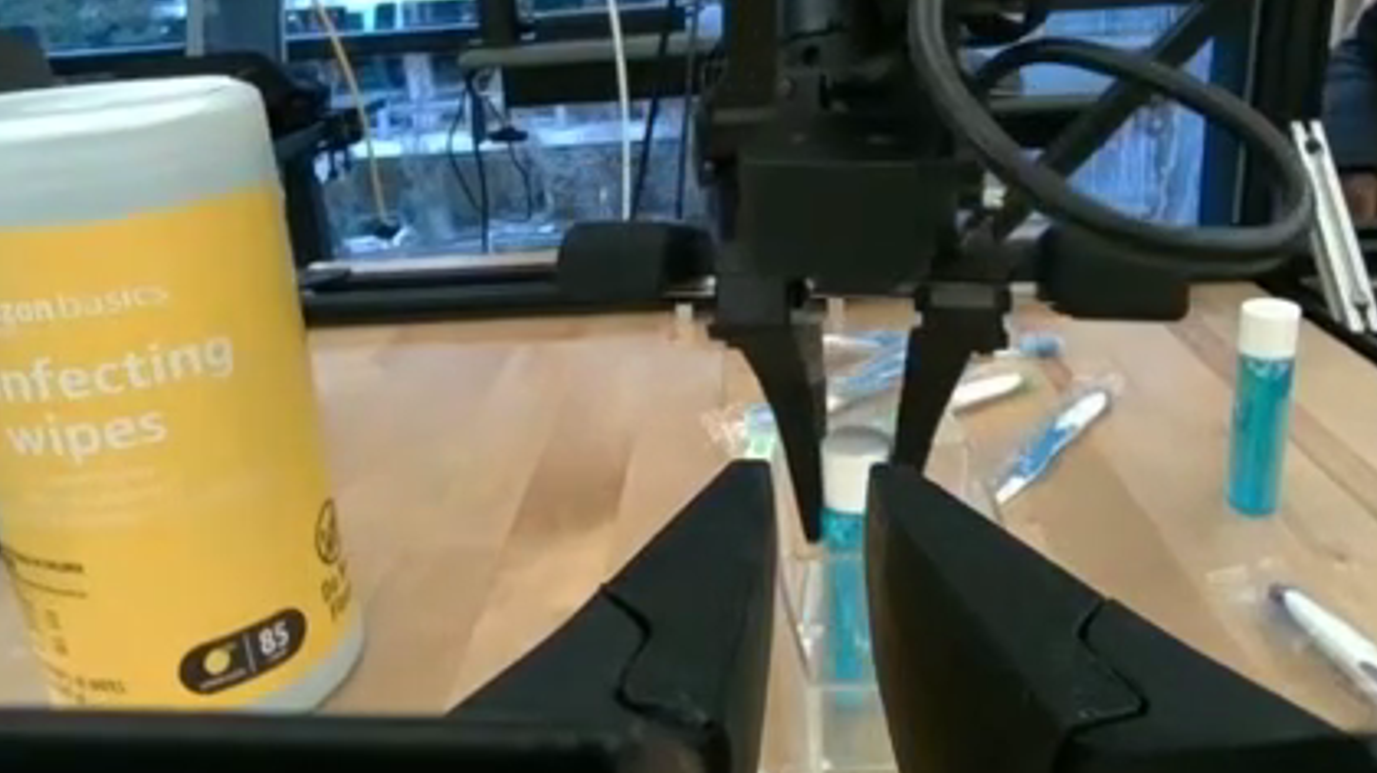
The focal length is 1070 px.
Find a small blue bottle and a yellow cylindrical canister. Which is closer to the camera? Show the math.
Small blue bottle: pixel (1270, 325), depth: about 44.0 cm
Yellow cylindrical canister: pixel (83, 194), depth: about 28.9 cm
Depths: 28.9 < 44.0
Closer to the camera: yellow cylindrical canister
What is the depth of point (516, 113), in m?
1.324
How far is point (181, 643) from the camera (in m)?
0.338
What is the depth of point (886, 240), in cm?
27.1
